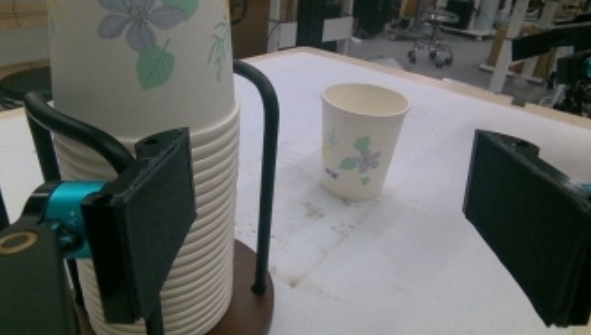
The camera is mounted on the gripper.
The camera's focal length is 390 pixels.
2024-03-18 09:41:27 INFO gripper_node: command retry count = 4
Q1. what is distance of the single cup at pixel 364,153 to the camera
Use mm.
A1. About 293 millimeters

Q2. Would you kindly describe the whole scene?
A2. In the foreground, the black fingers of a gripper frame a white work table, where a stack of flower-patterned cups sits in a black rack and another cup stands apart. The tabletop has some brownish marks on it. Behind it is a cluttered room that looks like a lab or workshop, with a wheeled stool and various equipment.

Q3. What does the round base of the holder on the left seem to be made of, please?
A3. It seems to be made of dark brown wood.

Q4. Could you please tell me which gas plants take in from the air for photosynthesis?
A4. Plants take in carbon dioxide for photosynthesis.

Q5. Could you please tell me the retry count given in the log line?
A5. The retry count is 4.

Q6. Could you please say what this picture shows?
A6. A robot gripper's two black fingers are open above a white table, with a tall stack of floral paper cups in a holder on the left and one more cup standing by itself.

